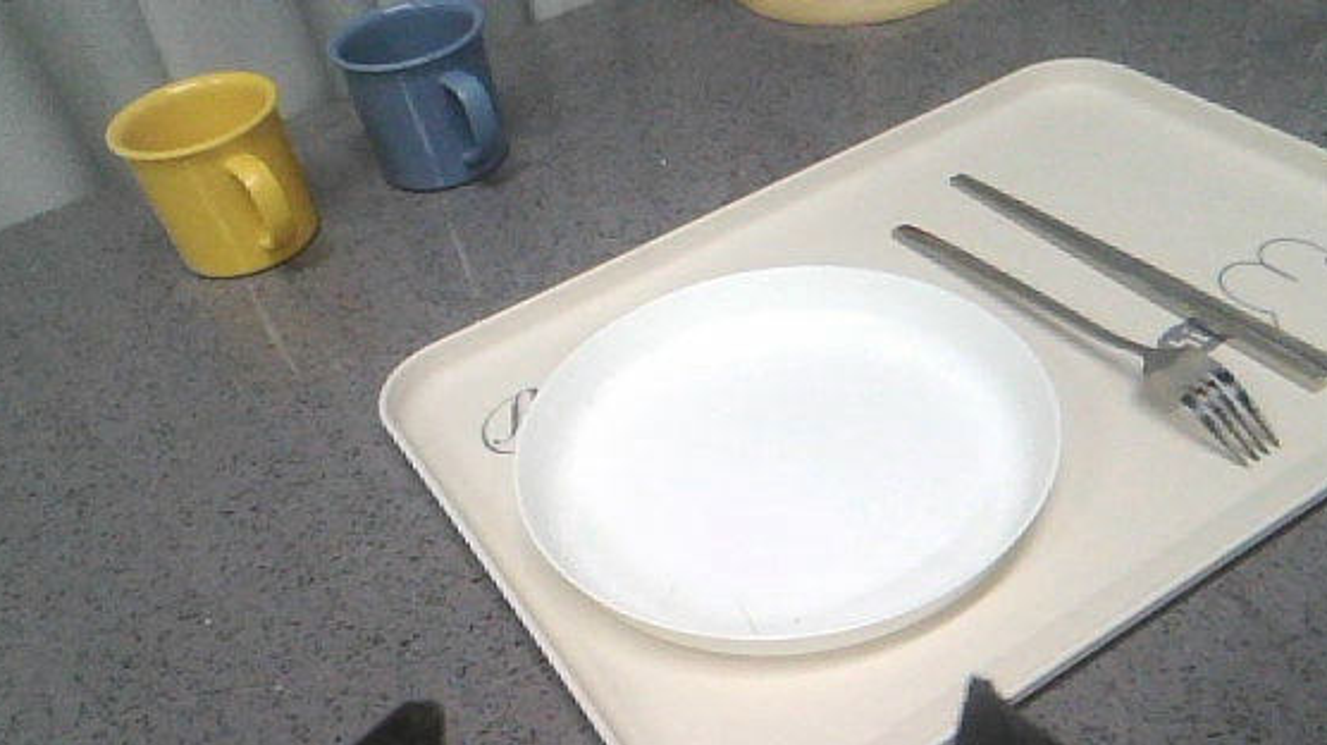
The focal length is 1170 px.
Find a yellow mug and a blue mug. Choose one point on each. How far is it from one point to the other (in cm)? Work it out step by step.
Yellow mug: pixel (204, 144), depth ~ 50.0 cm
Blue mug: pixel (411, 60), depth ~ 53.2 cm
Difference across the image ~ 9.3 cm
Depth difference = 53.2 - 50.0 = 3.2 cm
Straight-line distance = sqrt(difference across the image**2 + depth difference**2) = sqrt(9.3**2 + 3.2**2) = 9.8 cm
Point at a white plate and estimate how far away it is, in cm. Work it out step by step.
Location: (784, 459)
Opposite edges: (516, 460), (1056, 460)
Size in pixels = 1056 - 516 = 540 px
True size ~ 18.0 cm
Depth = focal length * true size / size in pixels = 1170 * 18.0 / 540 = 39.0 cm
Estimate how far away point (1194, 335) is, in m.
0.426
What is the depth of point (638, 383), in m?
0.444
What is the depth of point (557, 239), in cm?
53.6
